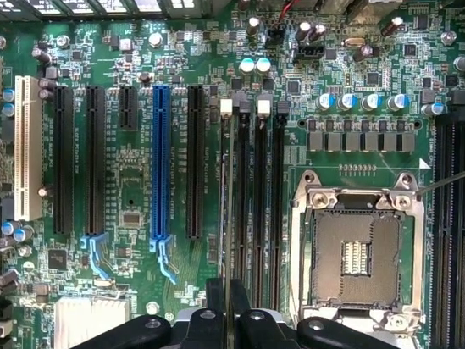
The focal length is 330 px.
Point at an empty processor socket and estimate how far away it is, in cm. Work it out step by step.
Pixel: (356, 252)
Endpoints: (354, 306), (357, 210)
Size in the image = sqrt((357 - 354)**2 + (306 - 210)**2) = 96 px
Actual size ~ 5.8 cm
Depth = focal length * actual size / size in the image = 330 * 5.8 / 96 = 19.9 cm
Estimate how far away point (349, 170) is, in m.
0.197
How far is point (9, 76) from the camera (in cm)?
21.0
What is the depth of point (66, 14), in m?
0.201
